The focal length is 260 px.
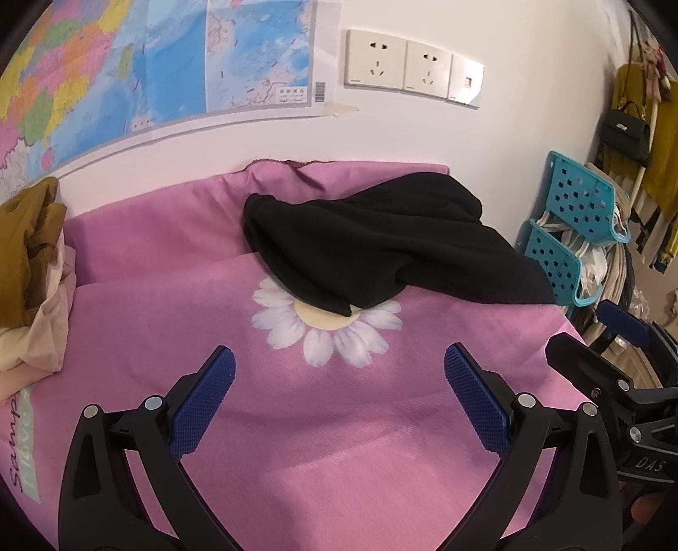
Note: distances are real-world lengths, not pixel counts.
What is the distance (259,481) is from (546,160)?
2.591ft

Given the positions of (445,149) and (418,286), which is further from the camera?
(445,149)

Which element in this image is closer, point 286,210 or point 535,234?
point 286,210

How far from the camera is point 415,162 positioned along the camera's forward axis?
390mm

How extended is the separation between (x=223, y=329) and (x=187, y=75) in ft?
1.002

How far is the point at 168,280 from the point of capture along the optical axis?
24.5 cm

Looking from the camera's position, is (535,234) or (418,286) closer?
(418,286)

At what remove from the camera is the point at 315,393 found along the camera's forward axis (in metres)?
0.176

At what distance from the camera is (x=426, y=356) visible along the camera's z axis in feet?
0.670

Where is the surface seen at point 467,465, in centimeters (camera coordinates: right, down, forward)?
(9.3, 13.8, 13.0)

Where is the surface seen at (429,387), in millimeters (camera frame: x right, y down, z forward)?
(72, 91, 182)

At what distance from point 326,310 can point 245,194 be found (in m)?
0.198

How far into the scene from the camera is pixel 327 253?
0.809ft

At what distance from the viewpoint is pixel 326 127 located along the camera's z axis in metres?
0.318

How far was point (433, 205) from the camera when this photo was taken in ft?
1.155

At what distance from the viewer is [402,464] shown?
0.447 ft

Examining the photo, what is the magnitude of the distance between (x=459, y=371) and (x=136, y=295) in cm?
30.4
